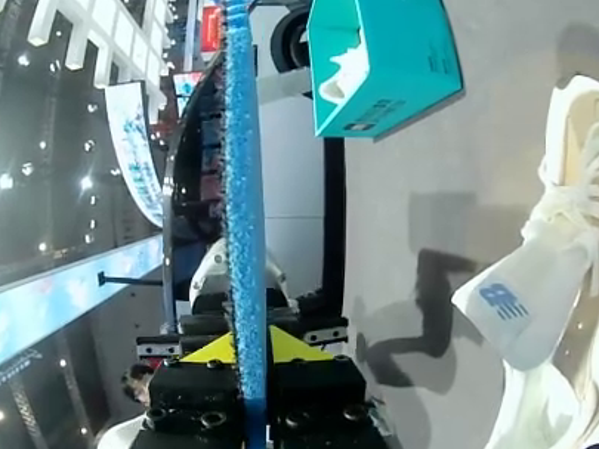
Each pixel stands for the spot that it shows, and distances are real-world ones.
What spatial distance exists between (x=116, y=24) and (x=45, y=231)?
5340 millimetres

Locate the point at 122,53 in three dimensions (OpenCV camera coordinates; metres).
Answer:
(-4.268, -4.281, 6.025)

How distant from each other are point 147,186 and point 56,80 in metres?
3.09

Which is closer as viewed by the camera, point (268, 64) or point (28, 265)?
point (268, 64)

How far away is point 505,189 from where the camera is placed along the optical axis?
0.968 feet

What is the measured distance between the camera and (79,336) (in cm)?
537.6

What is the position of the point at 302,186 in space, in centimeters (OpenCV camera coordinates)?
(2.7, -32.3, 267.6)

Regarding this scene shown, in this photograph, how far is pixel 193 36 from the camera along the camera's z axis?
6.29 m

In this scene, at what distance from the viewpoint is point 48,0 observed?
10.993 ft

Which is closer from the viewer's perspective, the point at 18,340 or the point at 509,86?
the point at 509,86

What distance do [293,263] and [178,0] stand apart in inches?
305.31

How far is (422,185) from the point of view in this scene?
1.629ft

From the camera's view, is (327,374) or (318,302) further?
(318,302)

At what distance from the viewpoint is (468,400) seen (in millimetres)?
324

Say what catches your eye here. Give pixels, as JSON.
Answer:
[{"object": "insole", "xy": [243, 172]}]

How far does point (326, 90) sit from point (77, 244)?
690.6 cm

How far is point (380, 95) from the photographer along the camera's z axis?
0.40m

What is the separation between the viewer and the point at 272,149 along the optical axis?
2.60 meters
